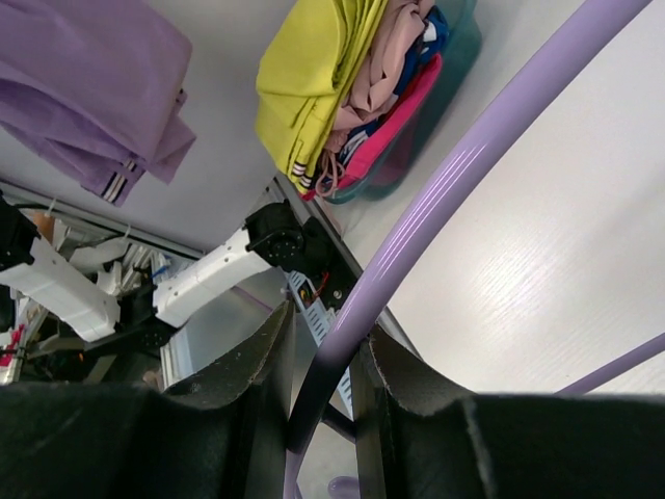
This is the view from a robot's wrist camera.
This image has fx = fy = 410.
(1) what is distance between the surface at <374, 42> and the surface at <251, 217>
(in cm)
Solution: Approximately 29.4 cm.
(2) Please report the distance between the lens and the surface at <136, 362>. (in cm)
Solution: Around 283.2 cm.
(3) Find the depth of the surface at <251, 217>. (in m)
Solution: The camera is 0.616 m from the surface at <251, 217>.
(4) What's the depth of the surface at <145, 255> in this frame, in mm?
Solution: The camera is 1357 mm from the surface at <145, 255>.
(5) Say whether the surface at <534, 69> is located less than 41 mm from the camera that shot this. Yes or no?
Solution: no
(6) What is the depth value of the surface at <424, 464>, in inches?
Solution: Estimated at 2.0 in.
